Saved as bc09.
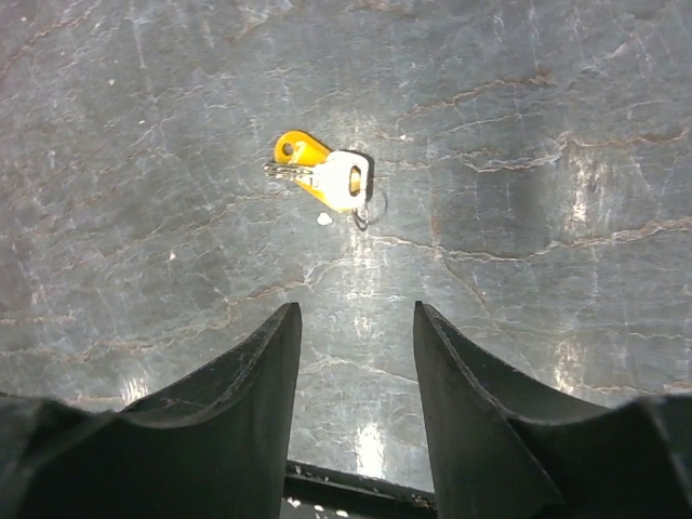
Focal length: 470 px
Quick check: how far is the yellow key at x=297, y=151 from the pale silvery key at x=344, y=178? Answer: roughly 2.6 cm
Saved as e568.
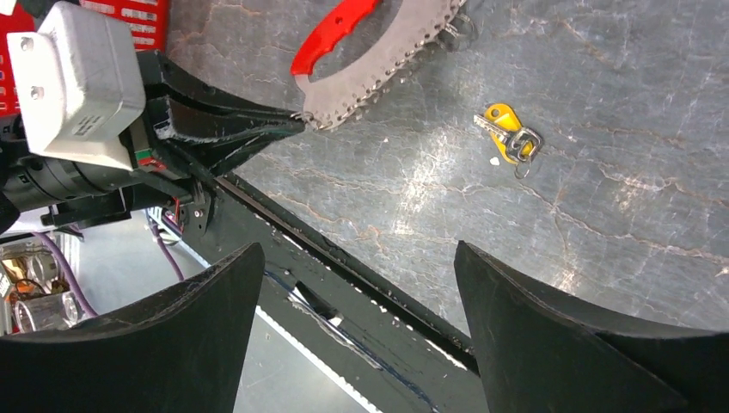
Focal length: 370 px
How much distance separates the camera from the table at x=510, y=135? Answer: roughly 27.8 cm
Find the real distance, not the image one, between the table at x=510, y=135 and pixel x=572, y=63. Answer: roughly 6.1 cm
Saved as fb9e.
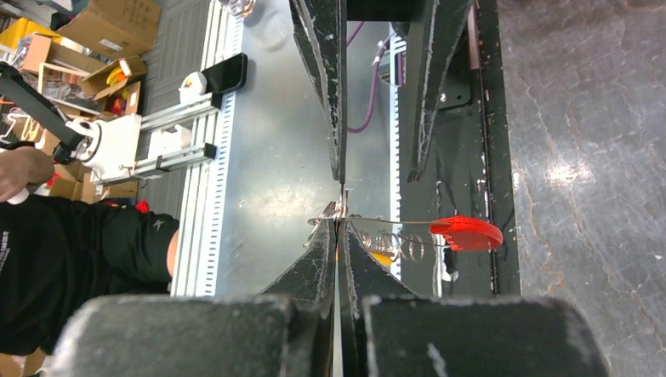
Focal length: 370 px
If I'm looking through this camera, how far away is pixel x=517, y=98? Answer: roughly 44.7 cm
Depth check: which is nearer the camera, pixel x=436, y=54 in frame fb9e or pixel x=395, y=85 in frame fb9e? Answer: pixel x=436, y=54 in frame fb9e
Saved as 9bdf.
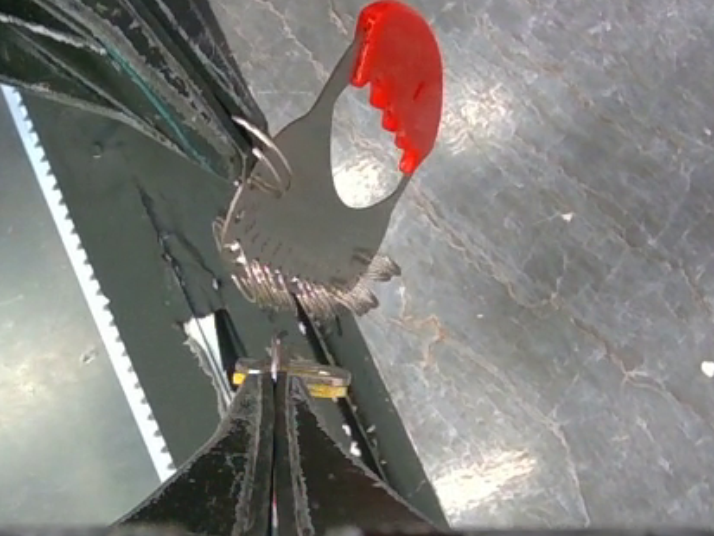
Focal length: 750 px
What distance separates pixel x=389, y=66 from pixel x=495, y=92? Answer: roughly 21.5 cm
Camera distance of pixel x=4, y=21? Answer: roughly 15.0 cm
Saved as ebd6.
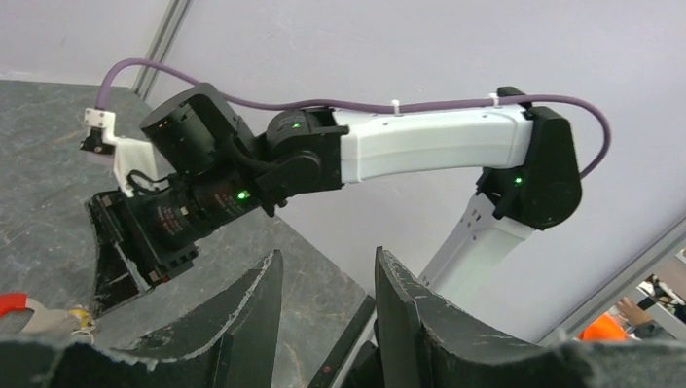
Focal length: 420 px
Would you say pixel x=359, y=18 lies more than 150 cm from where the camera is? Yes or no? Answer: no
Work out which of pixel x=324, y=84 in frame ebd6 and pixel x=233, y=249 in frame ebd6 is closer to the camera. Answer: pixel x=233, y=249 in frame ebd6
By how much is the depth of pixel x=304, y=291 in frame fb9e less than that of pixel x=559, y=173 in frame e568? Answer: 19.0 cm
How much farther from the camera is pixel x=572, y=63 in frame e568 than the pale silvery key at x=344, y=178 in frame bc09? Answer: 3.8 cm
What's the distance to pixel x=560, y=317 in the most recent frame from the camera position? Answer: roughly 79.0 cm
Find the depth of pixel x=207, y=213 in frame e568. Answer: roughly 48.6 cm
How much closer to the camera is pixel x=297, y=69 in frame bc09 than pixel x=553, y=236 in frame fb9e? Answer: 18.5 cm
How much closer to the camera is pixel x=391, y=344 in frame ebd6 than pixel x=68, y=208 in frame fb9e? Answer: 80.7 cm
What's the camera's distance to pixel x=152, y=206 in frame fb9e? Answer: roughly 225.7 cm
